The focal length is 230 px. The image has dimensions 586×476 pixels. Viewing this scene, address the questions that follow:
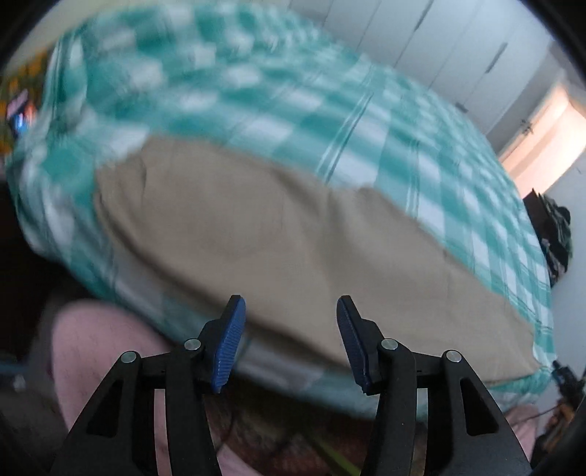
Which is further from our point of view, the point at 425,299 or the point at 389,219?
the point at 389,219

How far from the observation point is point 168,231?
0.189 meters

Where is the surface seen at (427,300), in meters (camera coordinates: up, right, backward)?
(-0.080, 0.190, -0.262)

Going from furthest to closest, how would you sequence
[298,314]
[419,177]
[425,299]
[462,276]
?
[419,177] → [462,276] → [425,299] → [298,314]

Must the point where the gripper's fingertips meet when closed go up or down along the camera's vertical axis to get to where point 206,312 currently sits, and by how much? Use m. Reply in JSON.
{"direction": "down", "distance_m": 0.031}

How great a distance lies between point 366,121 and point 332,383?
21.47 inches

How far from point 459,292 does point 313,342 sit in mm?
280

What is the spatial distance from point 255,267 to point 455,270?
1.126ft

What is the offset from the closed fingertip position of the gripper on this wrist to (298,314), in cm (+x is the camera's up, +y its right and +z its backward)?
(-2.9, 0.8, -6.4)

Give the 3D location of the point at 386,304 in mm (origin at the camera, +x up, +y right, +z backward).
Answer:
(-71, 111, -236)

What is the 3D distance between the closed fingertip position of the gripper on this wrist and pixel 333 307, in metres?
0.094

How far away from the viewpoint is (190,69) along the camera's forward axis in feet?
1.240

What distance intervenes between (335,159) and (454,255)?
0.285 m

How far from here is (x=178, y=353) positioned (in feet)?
0.223

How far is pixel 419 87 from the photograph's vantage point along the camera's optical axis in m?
1.033

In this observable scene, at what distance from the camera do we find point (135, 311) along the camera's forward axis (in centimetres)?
21.1

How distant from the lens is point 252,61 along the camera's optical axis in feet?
1.583

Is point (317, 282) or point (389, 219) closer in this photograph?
point (317, 282)

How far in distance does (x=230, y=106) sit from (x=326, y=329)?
415mm

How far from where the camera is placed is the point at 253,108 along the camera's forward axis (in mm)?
387

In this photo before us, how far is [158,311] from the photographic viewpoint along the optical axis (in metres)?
0.208

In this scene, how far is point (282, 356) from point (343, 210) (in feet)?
0.668

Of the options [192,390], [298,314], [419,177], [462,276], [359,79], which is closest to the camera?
[192,390]

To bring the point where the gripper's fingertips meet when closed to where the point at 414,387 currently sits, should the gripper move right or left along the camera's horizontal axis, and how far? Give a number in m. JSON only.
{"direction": "right", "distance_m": 0.039}

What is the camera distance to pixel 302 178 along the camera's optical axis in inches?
11.79

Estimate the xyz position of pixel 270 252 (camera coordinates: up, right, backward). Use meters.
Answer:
(-0.010, -0.019, -0.217)

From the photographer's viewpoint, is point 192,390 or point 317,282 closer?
point 192,390
